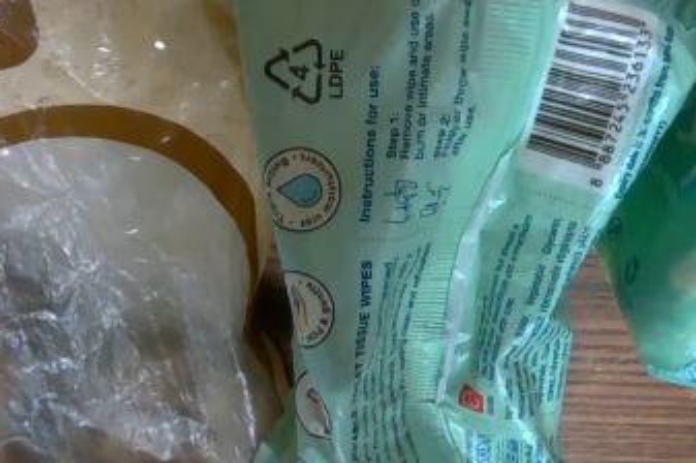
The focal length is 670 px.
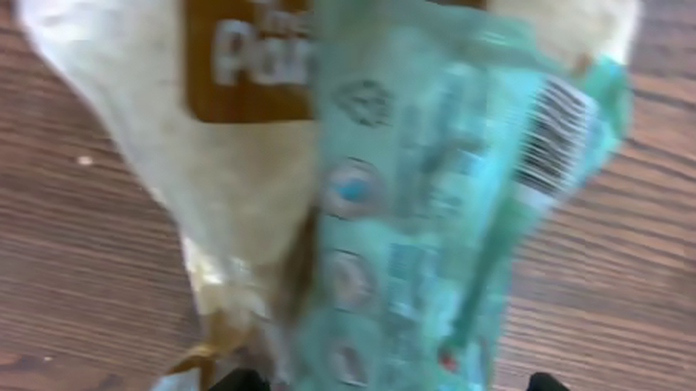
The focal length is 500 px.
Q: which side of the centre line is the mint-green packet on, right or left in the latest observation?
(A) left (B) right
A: (B)
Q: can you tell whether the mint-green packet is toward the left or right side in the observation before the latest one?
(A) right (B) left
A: (A)
